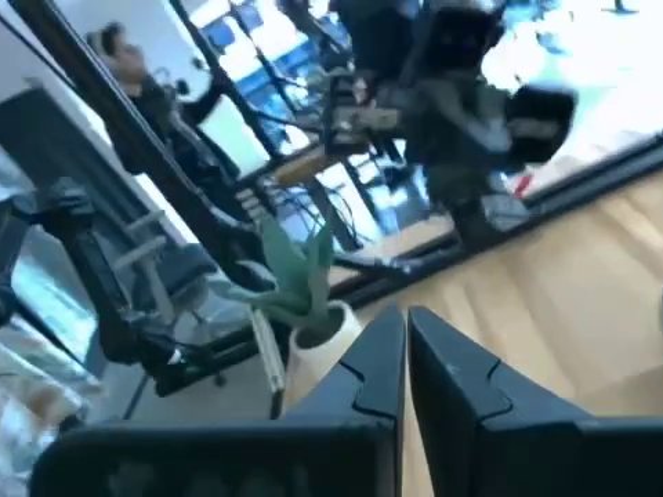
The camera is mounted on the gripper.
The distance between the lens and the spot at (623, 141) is 71.0 centimetres.
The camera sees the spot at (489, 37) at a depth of 30.3 centimetres.
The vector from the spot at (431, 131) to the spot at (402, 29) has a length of 11.4 centimetres.
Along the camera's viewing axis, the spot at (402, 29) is 34.8 centimetres out.
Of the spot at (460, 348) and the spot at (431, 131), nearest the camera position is the spot at (460, 348).
